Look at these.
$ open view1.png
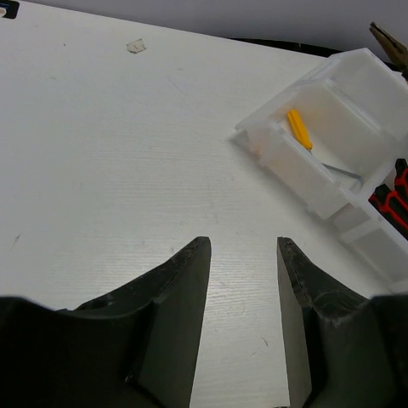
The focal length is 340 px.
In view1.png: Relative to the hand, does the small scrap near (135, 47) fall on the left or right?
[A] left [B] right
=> [A] left
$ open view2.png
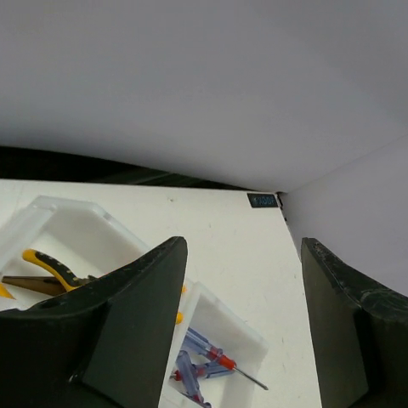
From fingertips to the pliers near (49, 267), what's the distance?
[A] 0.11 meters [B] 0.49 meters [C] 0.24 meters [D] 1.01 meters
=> [C] 0.24 meters
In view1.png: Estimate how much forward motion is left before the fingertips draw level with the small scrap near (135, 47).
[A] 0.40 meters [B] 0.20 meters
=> [A] 0.40 meters
